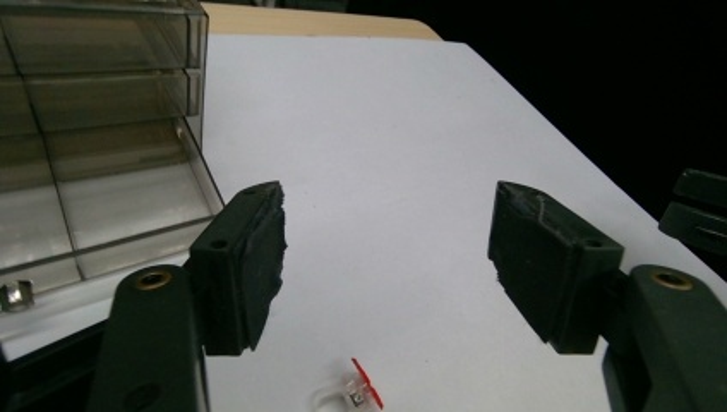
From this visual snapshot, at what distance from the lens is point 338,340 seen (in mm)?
215

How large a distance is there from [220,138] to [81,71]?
0.106m

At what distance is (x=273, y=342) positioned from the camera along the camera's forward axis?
0.661 ft

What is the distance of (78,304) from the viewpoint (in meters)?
0.180

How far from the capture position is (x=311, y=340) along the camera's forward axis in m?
0.209

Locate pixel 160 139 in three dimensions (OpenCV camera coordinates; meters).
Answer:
(-0.134, -0.044, 0.245)

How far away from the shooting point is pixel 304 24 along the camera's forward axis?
449mm

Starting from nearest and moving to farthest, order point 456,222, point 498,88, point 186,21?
point 186,21 → point 456,222 → point 498,88

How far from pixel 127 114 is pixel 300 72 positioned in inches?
7.56

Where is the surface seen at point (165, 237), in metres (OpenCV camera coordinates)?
(-0.103, 0.016, 0.193)

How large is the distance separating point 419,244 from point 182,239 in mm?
162

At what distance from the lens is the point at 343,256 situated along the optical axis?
25.1 cm

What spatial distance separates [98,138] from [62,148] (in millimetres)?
20

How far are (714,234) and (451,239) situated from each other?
17.8 cm

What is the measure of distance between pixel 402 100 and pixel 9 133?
318 mm

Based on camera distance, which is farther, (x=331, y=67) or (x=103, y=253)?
(x=331, y=67)

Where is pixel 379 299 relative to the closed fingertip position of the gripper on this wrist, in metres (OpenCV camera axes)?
(0.001, 0.058, 0.129)

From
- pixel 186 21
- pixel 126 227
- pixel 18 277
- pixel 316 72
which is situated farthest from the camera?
pixel 316 72

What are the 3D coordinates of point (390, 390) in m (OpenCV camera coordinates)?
(0.015, 0.103, 0.208)

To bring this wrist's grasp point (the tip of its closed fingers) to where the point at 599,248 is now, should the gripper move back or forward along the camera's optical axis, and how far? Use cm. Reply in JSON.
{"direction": "back", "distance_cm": 4.1}

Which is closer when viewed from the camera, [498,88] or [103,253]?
[103,253]

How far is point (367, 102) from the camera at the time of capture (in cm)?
37.5

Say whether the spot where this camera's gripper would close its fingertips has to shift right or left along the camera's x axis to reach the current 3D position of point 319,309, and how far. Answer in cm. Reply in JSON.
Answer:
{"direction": "left", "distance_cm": 3.6}

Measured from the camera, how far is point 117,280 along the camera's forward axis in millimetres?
193

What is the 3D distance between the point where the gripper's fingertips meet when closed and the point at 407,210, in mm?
190

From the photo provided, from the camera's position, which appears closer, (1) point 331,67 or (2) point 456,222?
(2) point 456,222

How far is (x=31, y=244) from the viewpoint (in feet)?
0.619
